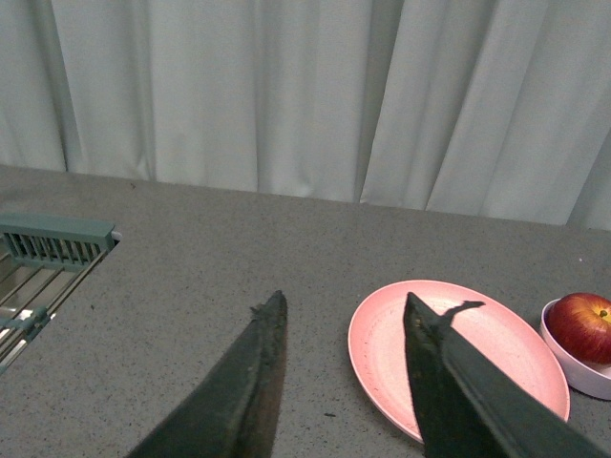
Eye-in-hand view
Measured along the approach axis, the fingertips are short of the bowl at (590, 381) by 7.2 in.
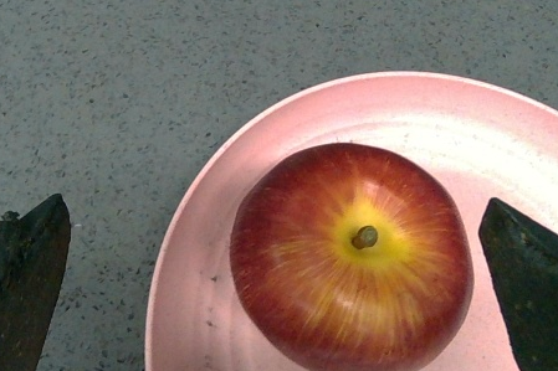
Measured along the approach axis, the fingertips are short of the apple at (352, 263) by 0.9 in.
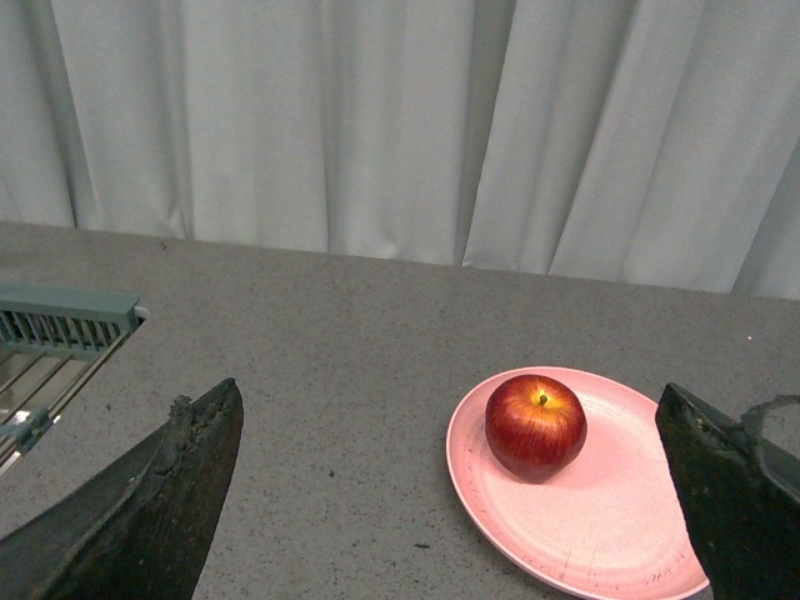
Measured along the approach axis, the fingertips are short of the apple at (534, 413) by 8.4 in.
